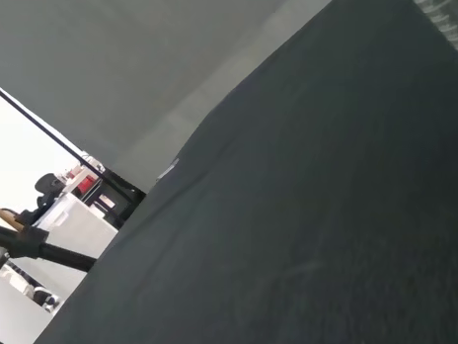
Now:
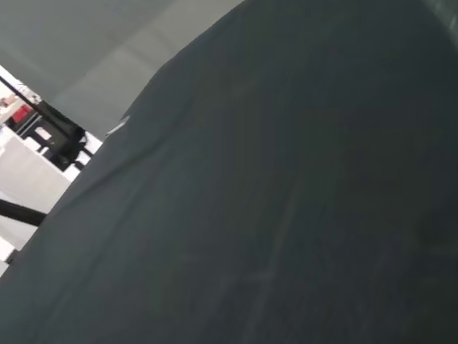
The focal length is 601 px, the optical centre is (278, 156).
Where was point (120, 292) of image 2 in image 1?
[161, 314]
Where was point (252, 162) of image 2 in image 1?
[297, 166]
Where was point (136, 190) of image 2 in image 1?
[182, 218]
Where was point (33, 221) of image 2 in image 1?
[84, 268]
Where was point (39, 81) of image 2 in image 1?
[100, 149]
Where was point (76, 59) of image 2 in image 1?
[134, 122]
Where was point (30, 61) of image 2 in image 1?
[91, 127]
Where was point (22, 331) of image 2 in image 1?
out of view
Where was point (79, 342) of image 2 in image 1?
out of view
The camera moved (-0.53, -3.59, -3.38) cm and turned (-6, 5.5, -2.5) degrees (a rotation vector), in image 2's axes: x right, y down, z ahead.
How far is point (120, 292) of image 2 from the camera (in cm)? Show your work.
Same point in image 1: (161, 314)
Lens distortion: small
With the camera's turn undone = (161, 314) rotated by (6, -5.5, 2.5) degrees = (97, 245)
Disparity in y = 245 − 292 = -47 px
Pixels from centre = 245 − 156 = 89 px
Depth = (focal length × move down − pixels from centre × move ahead) / disparity = (601 × (-3.59) − 89 × (-3.38)) / (-47) = (-2157.59 − (-300.82)) / (-47) = -1856.77 / (-47) = 39.5 cm
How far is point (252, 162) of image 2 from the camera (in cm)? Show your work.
Same point in image 1: (297, 166)
Lens distortion: small
With the camera's turn undone = (297, 166) rotated by (6, -5.5, 2.5) degrees = (240, 102)
Disparity in y = 102 − 162 = -60 px
Pixels from centre = 102 − 156 = -54 px
Depth = (focal length × move down − pixels from centre × move ahead) / disparity = (601 × (-3.59) − (-54) × (-3.38)) / (-60) = (-2157.59 − 182.52) / (-60) = -2340.11 / (-60) = 39.0 cm
